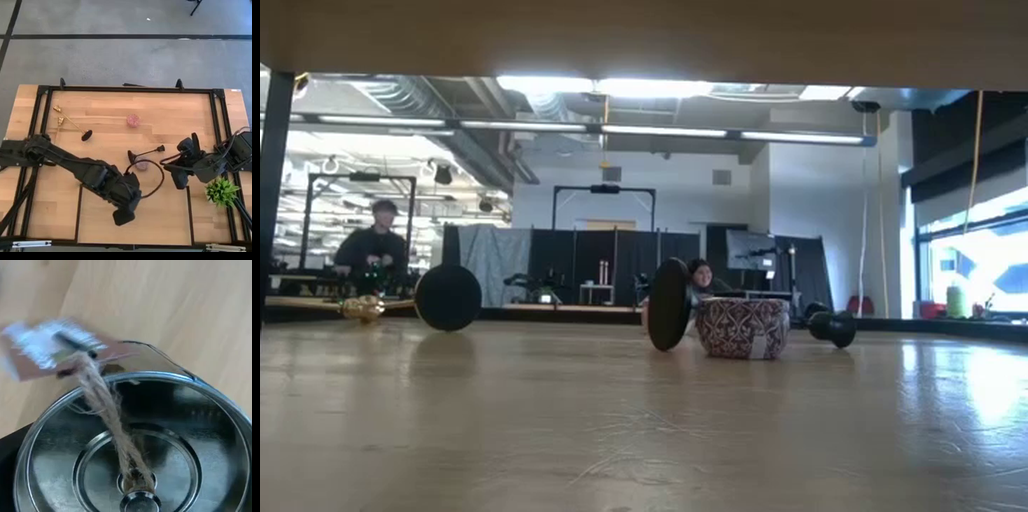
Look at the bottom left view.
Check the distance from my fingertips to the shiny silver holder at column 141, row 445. 30 mm
